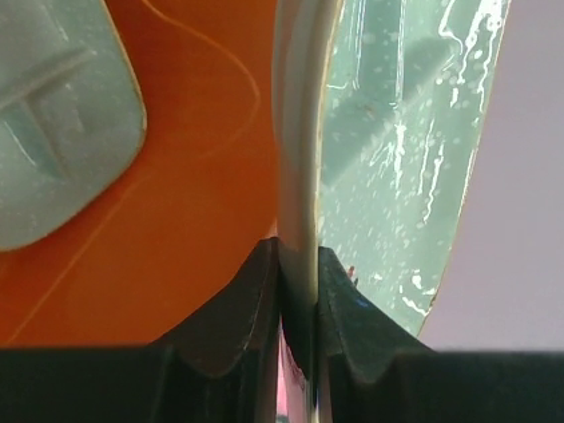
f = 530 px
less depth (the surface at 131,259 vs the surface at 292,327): The surface at 292,327.
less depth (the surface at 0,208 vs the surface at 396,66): The surface at 396,66.
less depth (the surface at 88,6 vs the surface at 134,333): The surface at 134,333.
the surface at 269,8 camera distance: 284 mm.
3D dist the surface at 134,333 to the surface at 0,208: 98 mm.
